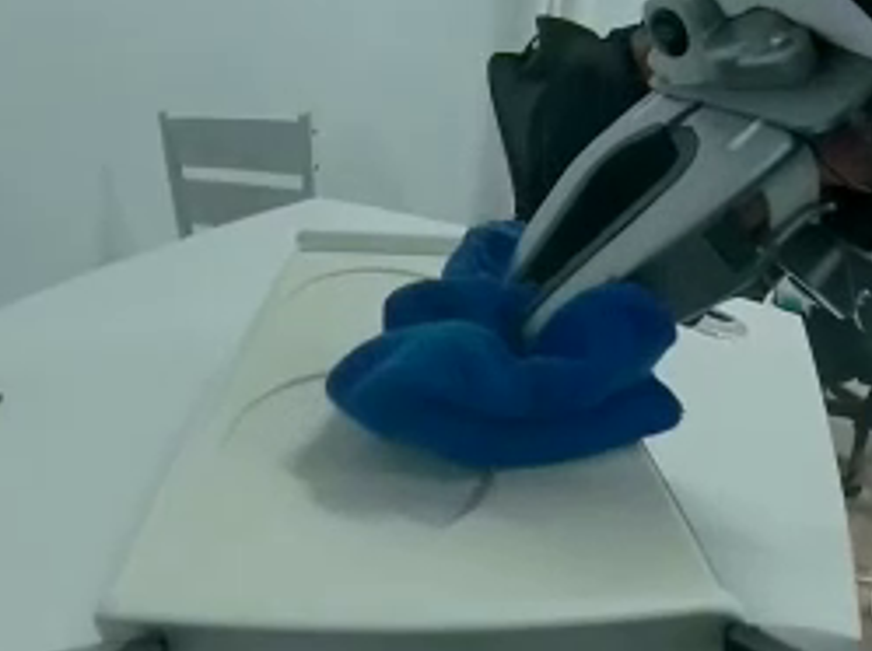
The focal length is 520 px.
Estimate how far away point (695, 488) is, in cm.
25.4
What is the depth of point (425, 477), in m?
0.137
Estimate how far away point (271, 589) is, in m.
0.102
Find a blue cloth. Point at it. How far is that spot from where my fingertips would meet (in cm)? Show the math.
Where the fingertips would meet: at (475, 615), depth: about 11.0 cm
Blue cloth: at (450, 383), depth: about 13.2 cm
Ahead = object depth - fingertip depth = 13.2 - 11.0 = 2.2 cm
Right of the fingertips: about -0.5 cm
Down from the fingertips: about -5.1 cm
Straight-line distance = sqrt(ahead^2 + right^2 + down^2) = sqrt(2.2^2 + (-0.5)^2 + (-5.1)^2) = 5.6 cm
